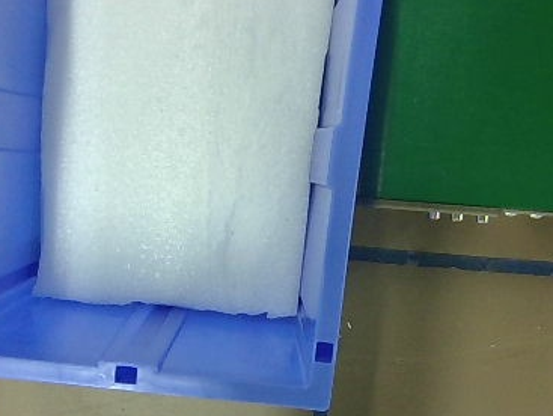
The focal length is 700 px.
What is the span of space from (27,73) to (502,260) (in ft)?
1.068

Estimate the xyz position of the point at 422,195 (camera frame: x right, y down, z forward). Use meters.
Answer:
(0.083, -0.007, 0.397)

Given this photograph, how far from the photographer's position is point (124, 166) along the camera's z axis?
0.432 metres

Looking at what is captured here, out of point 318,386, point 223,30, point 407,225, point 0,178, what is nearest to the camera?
point 318,386

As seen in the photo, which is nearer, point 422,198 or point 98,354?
point 98,354

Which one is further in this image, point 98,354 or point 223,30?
point 223,30

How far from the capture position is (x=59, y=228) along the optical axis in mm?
433

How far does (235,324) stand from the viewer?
0.429m

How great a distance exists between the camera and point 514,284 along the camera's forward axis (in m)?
0.478

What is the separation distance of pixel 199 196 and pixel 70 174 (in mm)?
80

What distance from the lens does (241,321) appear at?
1.435ft

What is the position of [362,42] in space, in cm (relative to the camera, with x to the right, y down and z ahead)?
(3.9, -7.6, 32.7)

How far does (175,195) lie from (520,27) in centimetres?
22.1

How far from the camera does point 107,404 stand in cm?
47.8

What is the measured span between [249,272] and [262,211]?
0.039 metres

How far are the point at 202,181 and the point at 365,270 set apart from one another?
128 millimetres

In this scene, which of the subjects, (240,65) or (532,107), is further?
(240,65)

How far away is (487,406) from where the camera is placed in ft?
1.587

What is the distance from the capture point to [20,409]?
476 millimetres

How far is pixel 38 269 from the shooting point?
1.428 feet

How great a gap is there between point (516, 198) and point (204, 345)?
0.638 feet

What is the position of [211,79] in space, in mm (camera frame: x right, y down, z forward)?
(-39, -78, 431)

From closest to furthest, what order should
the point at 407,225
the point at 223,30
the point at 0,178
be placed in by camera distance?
the point at 0,178 < the point at 223,30 < the point at 407,225
